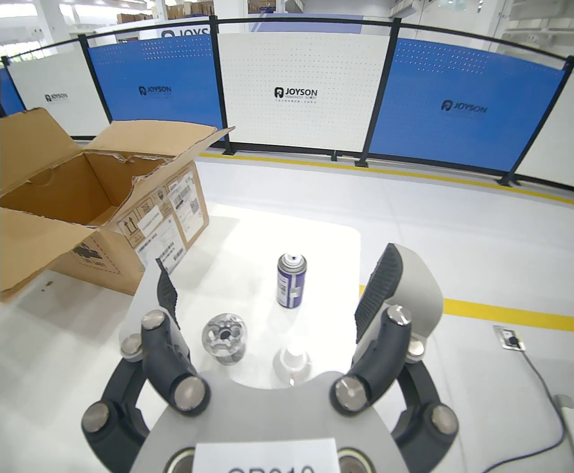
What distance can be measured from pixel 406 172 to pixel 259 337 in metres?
2.267

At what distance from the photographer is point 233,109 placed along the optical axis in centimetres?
228.1

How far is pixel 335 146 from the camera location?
7.574 feet

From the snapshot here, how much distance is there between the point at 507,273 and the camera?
1145 millimetres

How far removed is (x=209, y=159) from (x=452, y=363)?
2454 mm

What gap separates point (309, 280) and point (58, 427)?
0.389m

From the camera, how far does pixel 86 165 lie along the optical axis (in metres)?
0.483

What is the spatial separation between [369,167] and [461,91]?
3.258ft

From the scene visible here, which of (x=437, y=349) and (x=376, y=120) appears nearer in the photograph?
(x=437, y=349)

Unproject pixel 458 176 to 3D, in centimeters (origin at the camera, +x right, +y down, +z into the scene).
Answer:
(173.8, -56.0, 200.2)

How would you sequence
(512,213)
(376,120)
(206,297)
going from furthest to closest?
(376,120) → (512,213) → (206,297)

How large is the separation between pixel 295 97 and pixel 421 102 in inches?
46.01

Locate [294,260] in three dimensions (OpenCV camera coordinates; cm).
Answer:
(1.9, 3.7, 29.7)

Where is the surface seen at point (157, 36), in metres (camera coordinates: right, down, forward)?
(-1.224, -1.983, 2.003)

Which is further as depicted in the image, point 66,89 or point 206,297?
point 66,89

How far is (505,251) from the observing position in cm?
127.6

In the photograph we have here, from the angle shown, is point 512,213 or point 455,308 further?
point 512,213

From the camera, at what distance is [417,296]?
80 mm

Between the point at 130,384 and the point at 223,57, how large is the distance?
2.601 meters

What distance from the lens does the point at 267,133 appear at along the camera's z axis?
2.378 meters

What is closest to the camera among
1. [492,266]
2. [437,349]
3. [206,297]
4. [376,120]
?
[206,297]

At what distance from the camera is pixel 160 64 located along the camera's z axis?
2069 mm

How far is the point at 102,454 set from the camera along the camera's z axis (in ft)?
0.174
